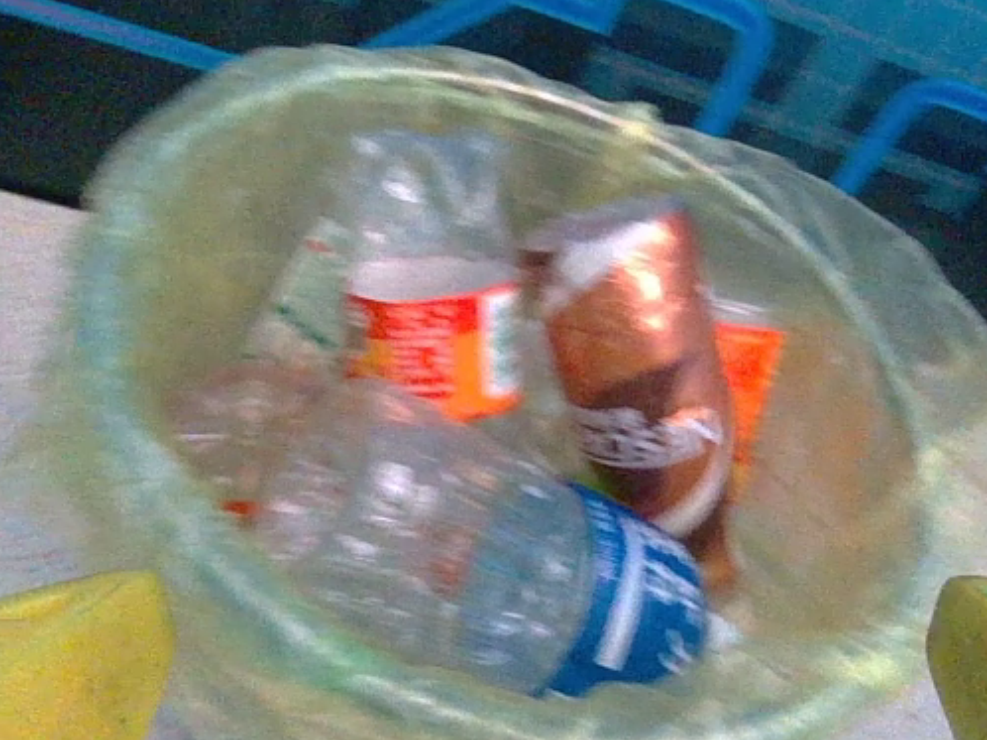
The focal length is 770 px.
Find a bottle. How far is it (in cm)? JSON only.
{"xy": [486, 568], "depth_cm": 19.3}
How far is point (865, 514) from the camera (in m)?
0.241
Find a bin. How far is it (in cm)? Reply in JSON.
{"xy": [875, 485], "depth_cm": 24.8}
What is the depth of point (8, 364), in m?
0.464
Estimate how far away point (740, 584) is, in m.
0.291
